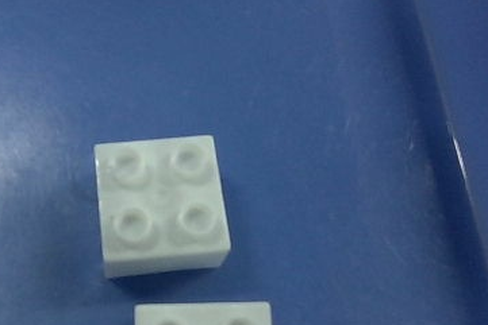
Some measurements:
Q: How far away does the block located at (158,185) sit from the point where this was shot (cm)? Tell me briefly.
A: About 16 cm.
Q: Does the block located at (158,185) surpass 5 cm in width?
A: No.
